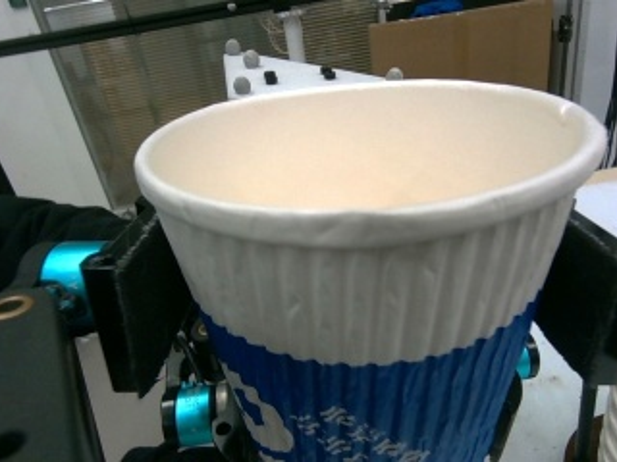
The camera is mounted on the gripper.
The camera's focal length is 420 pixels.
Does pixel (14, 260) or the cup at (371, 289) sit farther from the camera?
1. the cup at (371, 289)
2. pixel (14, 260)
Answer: 2
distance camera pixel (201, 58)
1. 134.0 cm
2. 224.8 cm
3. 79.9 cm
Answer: 2
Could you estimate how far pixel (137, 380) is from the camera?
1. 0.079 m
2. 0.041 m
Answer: 1
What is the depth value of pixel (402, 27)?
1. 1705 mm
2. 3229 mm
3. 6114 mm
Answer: 1
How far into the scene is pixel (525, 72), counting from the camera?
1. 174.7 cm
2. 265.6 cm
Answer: 1
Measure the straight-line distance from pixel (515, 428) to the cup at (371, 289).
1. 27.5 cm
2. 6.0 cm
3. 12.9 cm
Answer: 1
